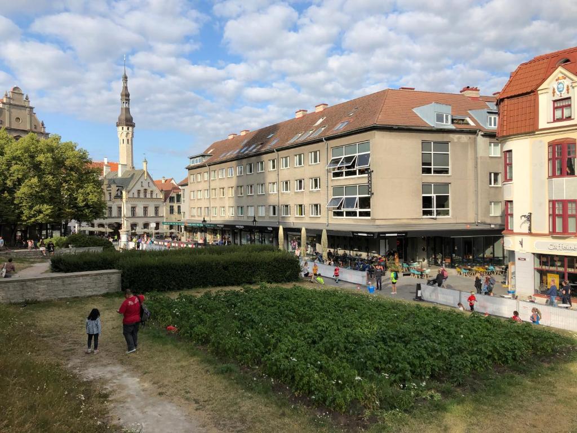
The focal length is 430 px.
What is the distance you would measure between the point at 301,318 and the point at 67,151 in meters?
43.3

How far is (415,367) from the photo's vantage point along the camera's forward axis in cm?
1067

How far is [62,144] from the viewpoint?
4944 centimetres

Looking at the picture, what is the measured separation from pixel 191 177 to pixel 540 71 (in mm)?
58015

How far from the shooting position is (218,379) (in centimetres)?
1048

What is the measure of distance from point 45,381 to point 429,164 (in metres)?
34.4

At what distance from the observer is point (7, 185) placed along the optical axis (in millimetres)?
43344

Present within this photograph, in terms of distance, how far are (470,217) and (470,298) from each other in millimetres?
19396

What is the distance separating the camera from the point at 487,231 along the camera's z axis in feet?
127

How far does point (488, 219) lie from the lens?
39344 millimetres

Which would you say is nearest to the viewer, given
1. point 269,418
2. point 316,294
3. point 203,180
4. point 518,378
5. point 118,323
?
point 269,418

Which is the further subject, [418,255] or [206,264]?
[418,255]

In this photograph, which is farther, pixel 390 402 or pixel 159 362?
pixel 159 362

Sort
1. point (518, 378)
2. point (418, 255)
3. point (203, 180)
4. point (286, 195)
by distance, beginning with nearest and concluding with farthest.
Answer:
point (518, 378) < point (418, 255) < point (286, 195) < point (203, 180)

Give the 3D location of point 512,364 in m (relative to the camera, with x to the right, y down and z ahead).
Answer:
(6.09, 4.02, 11.78)

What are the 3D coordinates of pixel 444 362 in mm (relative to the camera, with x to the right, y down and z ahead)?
(4036, 3773, 11219)

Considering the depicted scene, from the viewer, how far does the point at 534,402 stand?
31.0 feet

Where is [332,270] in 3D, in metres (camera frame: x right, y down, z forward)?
(3.23, 3.93, 31.59)

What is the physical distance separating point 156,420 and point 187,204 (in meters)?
71.2

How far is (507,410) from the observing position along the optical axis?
8992 millimetres

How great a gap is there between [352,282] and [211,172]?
42.1 m

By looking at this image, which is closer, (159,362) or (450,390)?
(450,390)

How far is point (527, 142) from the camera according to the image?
25.3 meters
